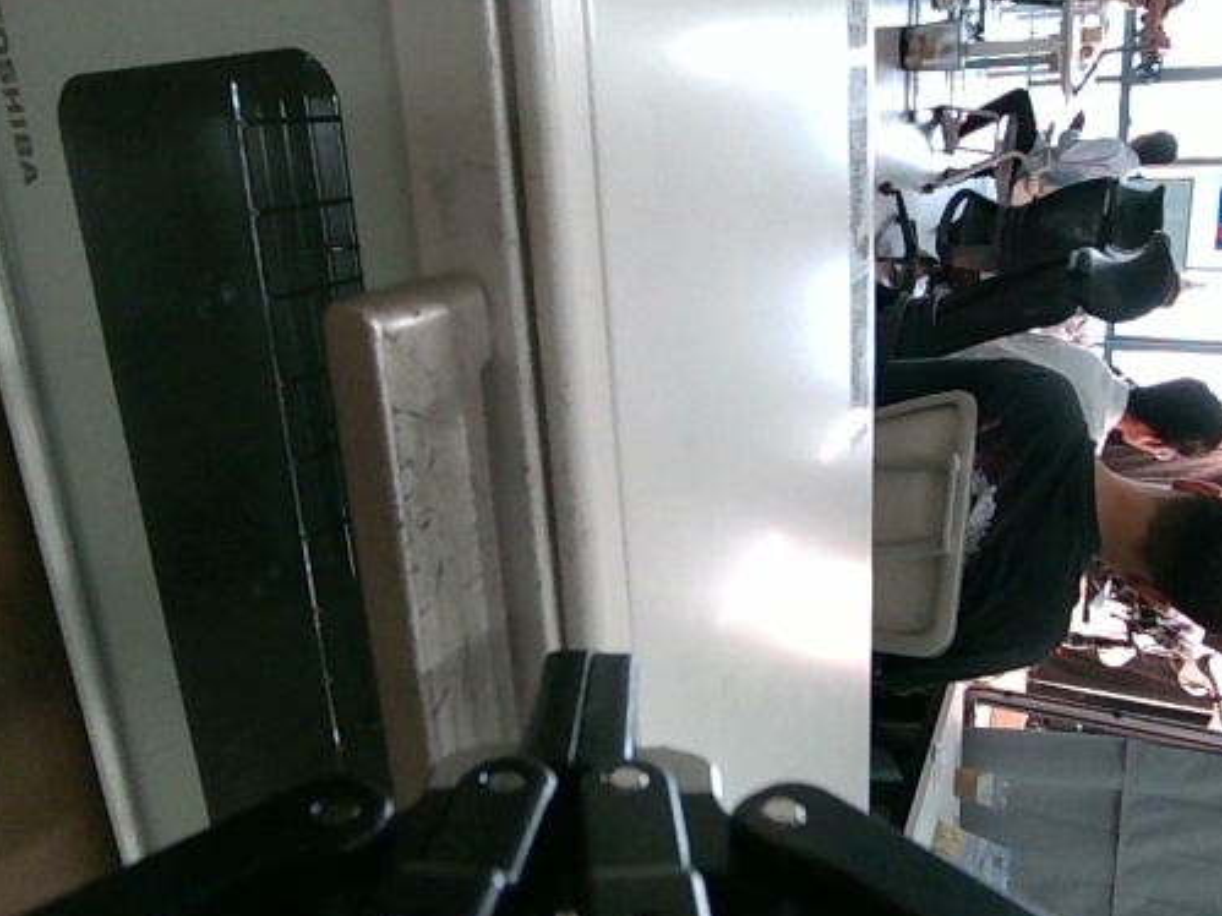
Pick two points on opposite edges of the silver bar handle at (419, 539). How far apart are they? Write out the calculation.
Physical span ≈ 2.6 cm
Edge pixels: (355, 547), (499, 531)
Span in the image = sqrt((499 - 355)^2 + (547 - 531)^2) = 145 px
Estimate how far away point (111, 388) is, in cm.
23.6
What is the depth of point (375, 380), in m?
0.145
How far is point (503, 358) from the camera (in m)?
0.164
